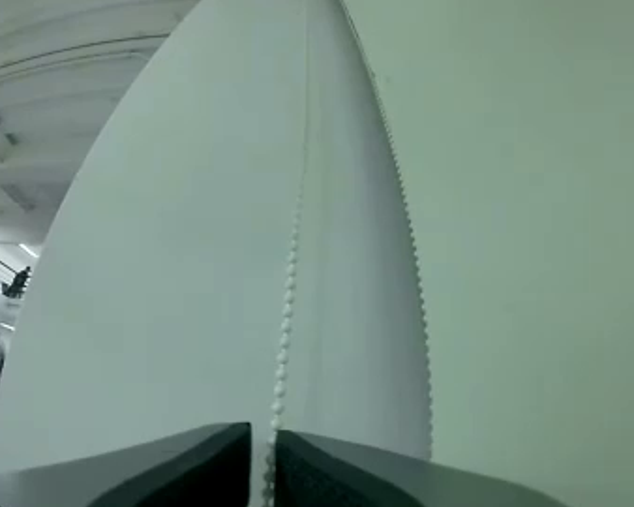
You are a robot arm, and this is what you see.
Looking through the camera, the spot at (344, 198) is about 0.19 meters away.
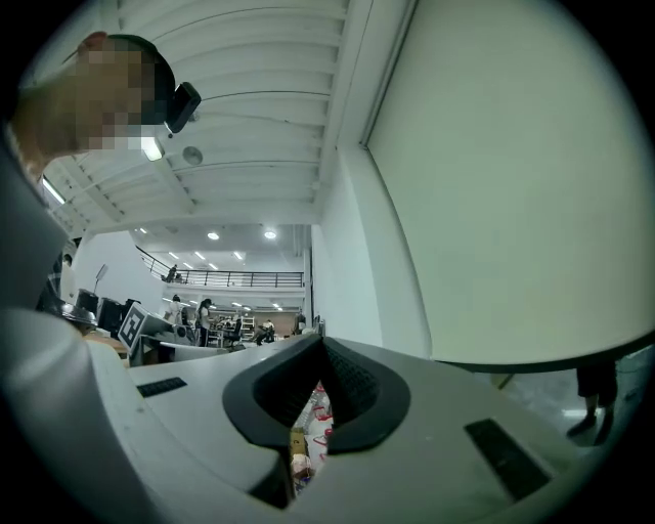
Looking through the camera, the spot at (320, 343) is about 0.10 meters away.
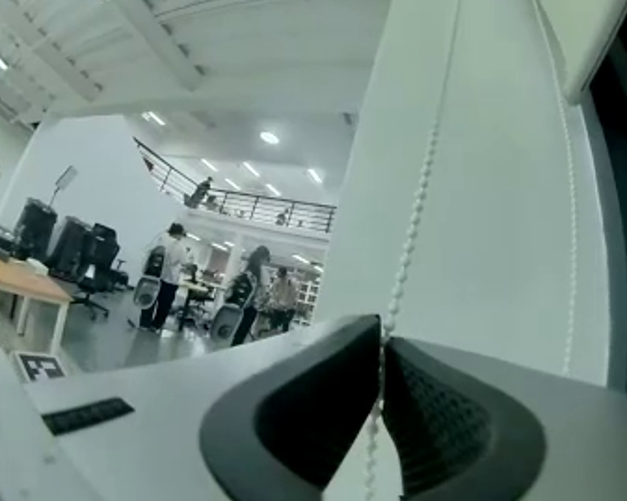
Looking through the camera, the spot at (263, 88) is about 1.81 meters away.
